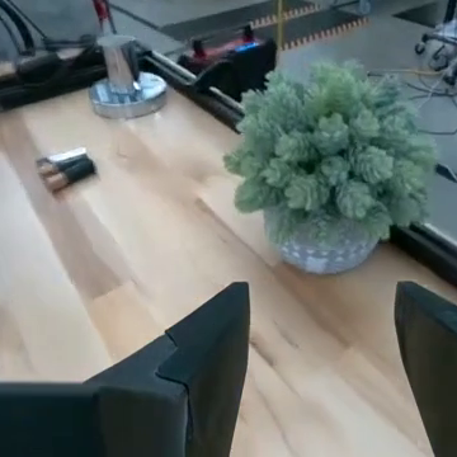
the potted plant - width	12.8 centimetres
